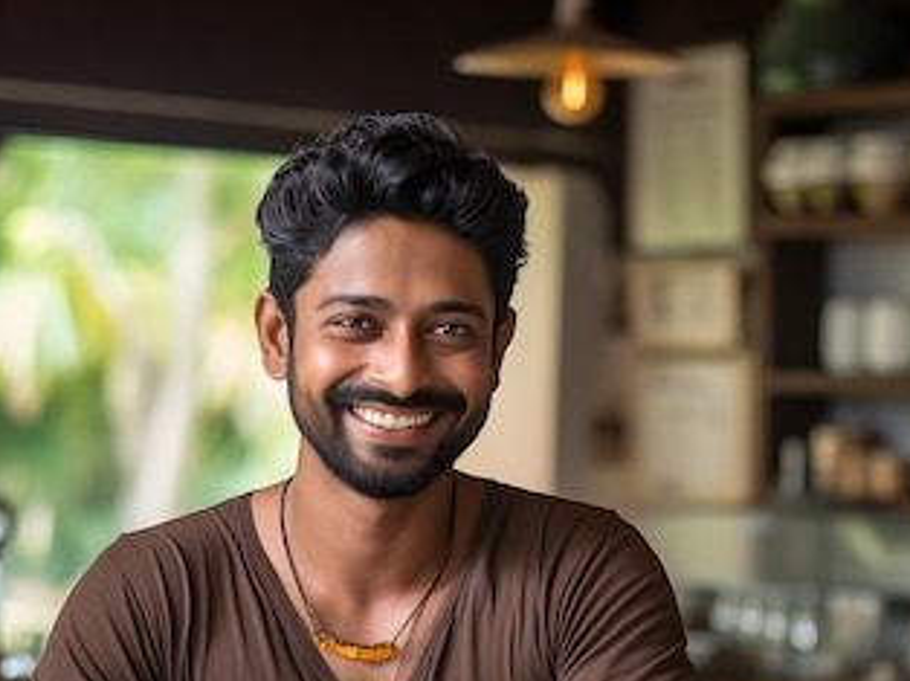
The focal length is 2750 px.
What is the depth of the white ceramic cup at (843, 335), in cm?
668.8
